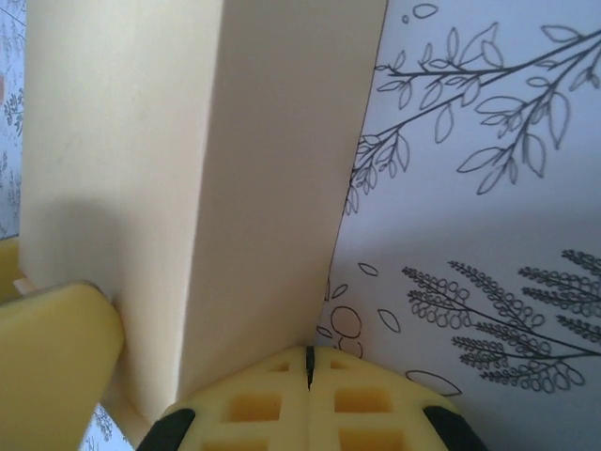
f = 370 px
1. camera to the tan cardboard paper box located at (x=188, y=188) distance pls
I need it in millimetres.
64 millimetres.
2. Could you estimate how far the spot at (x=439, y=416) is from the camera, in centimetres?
5.9 centimetres.
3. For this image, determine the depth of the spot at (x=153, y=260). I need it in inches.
2.8 inches.
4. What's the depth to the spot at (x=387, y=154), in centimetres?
8.0 centimetres.
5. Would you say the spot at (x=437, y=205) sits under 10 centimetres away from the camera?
Yes.
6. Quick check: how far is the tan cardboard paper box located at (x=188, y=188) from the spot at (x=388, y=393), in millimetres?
53 millimetres.
